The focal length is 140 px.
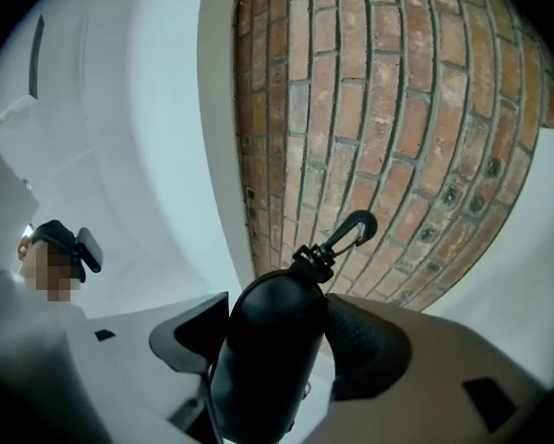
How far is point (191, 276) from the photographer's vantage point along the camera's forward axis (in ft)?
5.681

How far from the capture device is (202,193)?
0.442 metres

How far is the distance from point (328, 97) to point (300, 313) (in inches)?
14.25

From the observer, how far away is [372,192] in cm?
27.4

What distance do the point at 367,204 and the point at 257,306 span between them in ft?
1.022

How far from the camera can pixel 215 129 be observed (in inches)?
12.48

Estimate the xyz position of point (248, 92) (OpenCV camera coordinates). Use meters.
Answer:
(-0.080, -0.368, 0.324)

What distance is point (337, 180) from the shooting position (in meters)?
0.311

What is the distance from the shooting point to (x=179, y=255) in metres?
1.998

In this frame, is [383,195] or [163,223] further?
[163,223]

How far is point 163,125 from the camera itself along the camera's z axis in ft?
1.381

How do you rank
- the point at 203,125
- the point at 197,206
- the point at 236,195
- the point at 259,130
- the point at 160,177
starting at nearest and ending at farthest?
the point at 203,125 < the point at 259,130 < the point at 236,195 < the point at 197,206 < the point at 160,177

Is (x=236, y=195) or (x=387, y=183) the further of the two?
(x=236, y=195)

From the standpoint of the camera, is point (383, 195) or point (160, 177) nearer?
point (383, 195)

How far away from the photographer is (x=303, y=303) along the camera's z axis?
0.301ft

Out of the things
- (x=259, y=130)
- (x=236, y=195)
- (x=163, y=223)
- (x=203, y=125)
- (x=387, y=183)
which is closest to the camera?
(x=387, y=183)

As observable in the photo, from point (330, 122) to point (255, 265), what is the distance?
0.763m

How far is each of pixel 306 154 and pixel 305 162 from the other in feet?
0.062

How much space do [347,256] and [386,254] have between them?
11.0 cm

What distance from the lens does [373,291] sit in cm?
37.7

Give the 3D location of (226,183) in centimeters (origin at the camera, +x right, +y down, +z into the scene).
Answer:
(-15.4, -11.7, 41.8)

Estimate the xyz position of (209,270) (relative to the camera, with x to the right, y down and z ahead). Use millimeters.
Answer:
(-532, 382, 1033)

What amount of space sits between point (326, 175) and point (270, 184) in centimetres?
18.6
